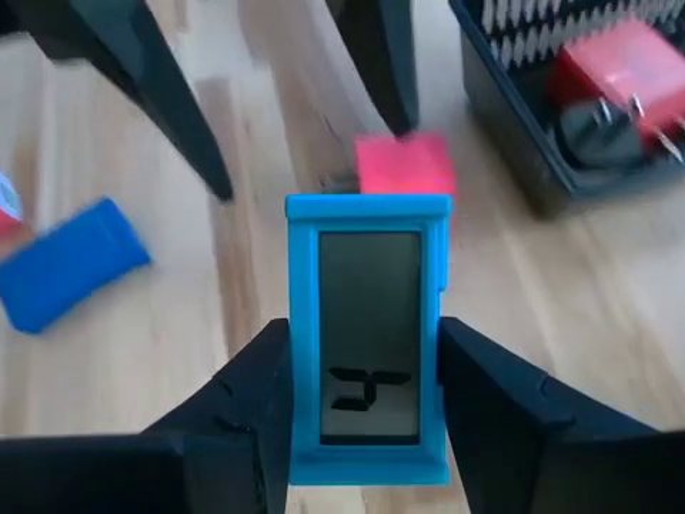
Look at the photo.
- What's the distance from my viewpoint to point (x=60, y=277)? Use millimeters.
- 198 millimeters
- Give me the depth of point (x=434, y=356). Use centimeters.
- 9.5 centimeters
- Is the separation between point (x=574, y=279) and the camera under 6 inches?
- no
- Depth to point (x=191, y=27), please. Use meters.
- 0.276 meters
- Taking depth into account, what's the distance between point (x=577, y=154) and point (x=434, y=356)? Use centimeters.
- 13.4 centimeters
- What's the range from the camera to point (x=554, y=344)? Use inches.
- 7.7 inches
